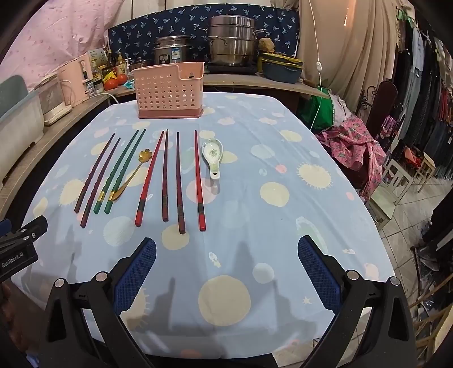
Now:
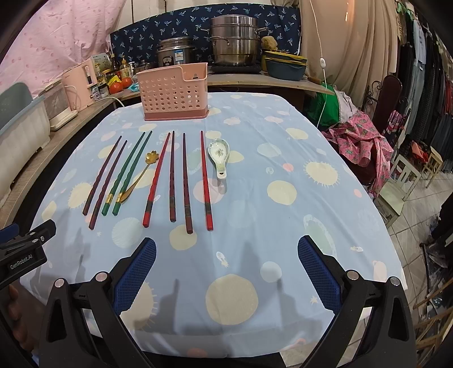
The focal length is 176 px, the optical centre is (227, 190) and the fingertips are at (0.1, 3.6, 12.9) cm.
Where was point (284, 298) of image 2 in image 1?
[279, 299]
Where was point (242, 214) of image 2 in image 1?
[234, 215]
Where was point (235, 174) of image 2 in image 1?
[228, 174]
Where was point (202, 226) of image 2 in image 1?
[195, 226]
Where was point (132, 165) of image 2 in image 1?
[125, 163]
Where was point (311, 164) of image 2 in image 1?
[305, 166]
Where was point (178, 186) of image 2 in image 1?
[171, 186]
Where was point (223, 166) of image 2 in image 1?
[216, 167]
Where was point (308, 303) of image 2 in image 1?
[301, 304]
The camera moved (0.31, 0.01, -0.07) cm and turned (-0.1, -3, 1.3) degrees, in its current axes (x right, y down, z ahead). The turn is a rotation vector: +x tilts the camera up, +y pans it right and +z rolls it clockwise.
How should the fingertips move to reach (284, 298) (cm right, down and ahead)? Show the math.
In image 1: (279, 299)
Lens distortion: too large to triangulate
Depth by eye ≈ 14.7 cm
Right of the camera ≈ 5.7 cm
Down from the camera ≈ 11.0 cm
From the fingertips = (right, down, depth) - fingertips = (5.7, 11.0, 14.7) - (0.1, 3.6, 12.9) = (5.6, 7.4, 1.8) cm
If I closed now, would that point be between the fingertips? no
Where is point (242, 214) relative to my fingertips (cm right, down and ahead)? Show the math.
In image 1: (234, 215)
Lens distortion: small
With the camera's turn undone = (234, 215) rotated by (0.1, 3, -1.3) degrees = (244, 215)
Disparity in x = 244 - 242 = 2 px, too small to triangulate
Depth by eye ≈ 22.3 cm
Right of the camera = (x - centre x) * depth / focal length = (242 - 227) * 22.3 / 176 = 1.9 cm
Down from the camera = (y - centre y) * depth / focal length = (214 - 190) * 22.3 / 176 = 3.0 cm
From the fingertips = (right, down, depth) - fingertips = (1.9, 3.0, 22.3) - (0.1, 3.6, 12.9) = (1.8, -0.6, 9.4) cm
If I closed now, would that point be between the fingertips? no
